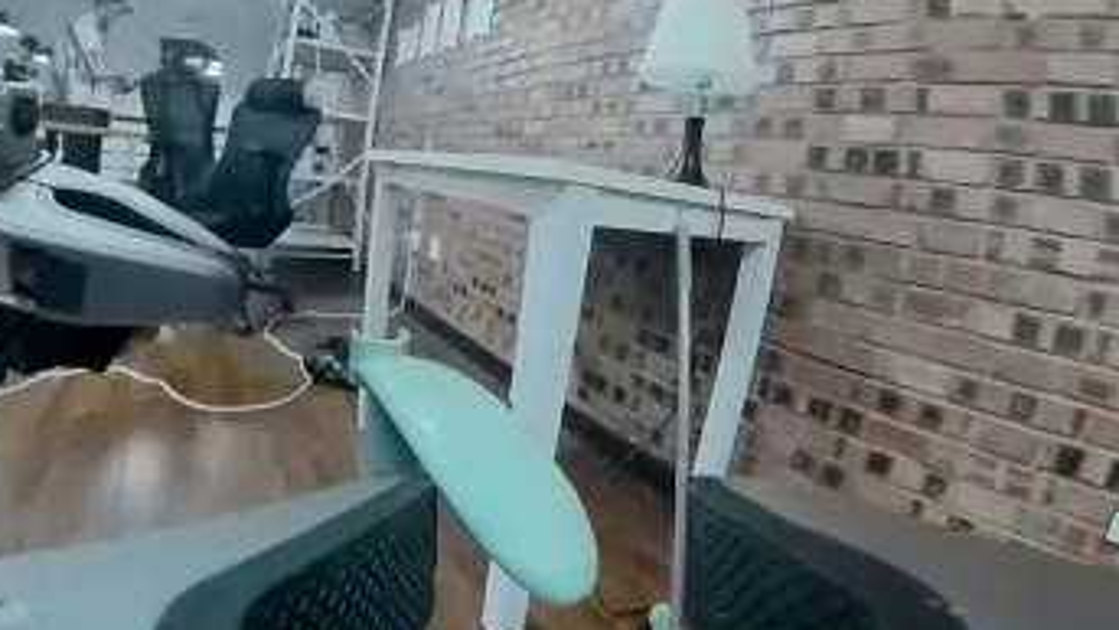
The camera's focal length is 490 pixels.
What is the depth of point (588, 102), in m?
1.452
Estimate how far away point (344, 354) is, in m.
1.508
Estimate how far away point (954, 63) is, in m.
0.704
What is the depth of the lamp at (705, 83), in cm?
84.8
